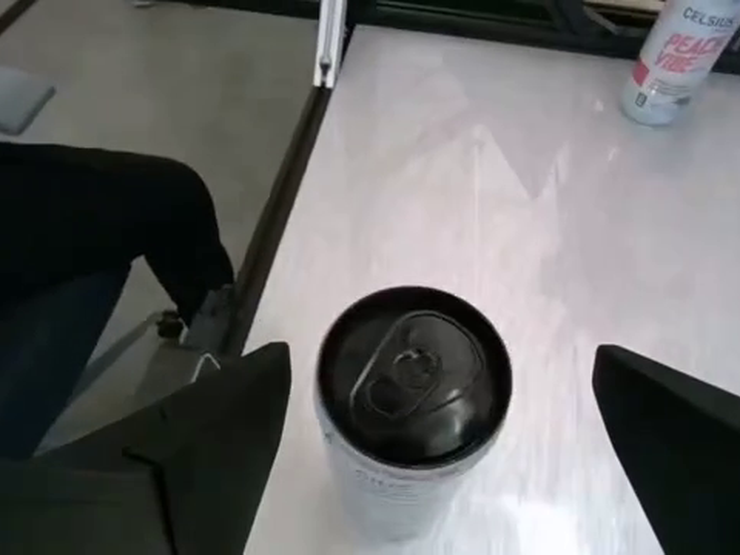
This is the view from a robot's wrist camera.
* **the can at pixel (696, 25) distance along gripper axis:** 33.7 centimeters
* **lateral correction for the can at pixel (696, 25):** Right
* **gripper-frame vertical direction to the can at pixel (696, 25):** Up
